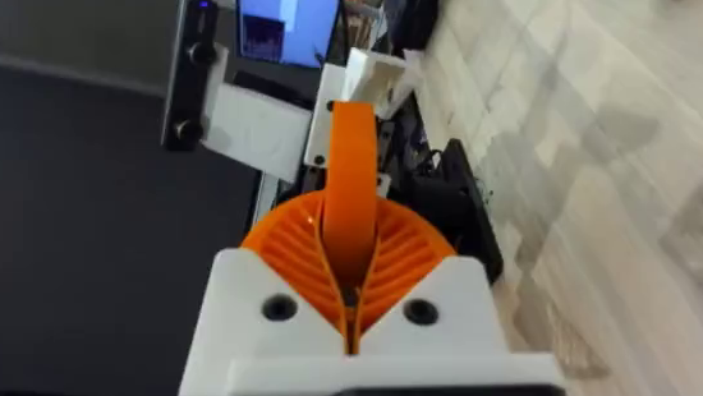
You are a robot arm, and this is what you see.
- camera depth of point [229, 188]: 299 cm.
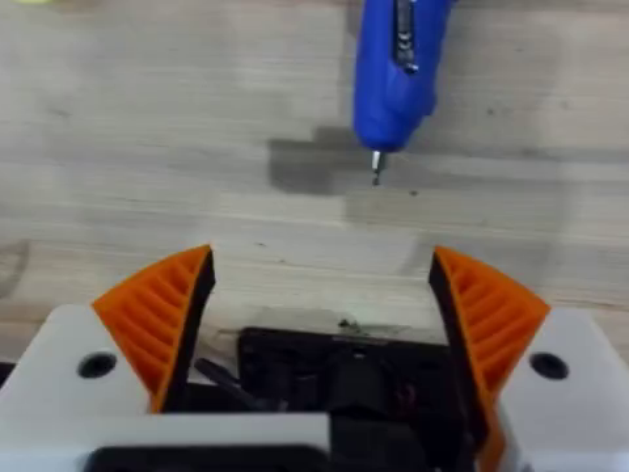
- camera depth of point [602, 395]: 11 cm.
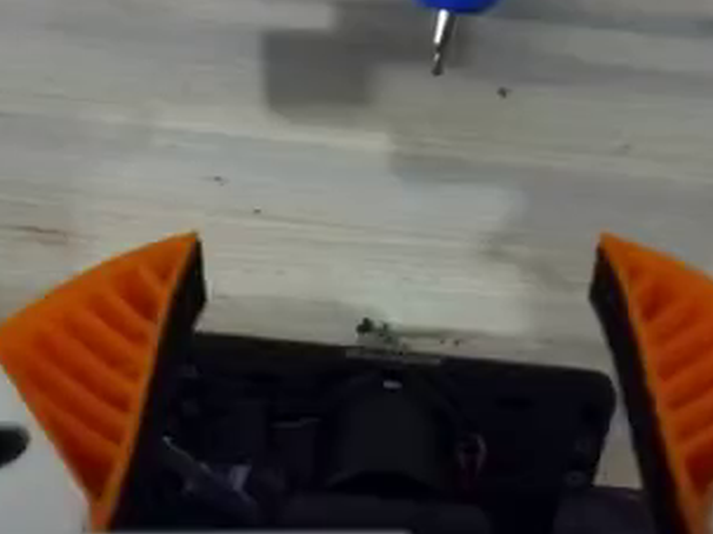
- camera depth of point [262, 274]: 37 cm.
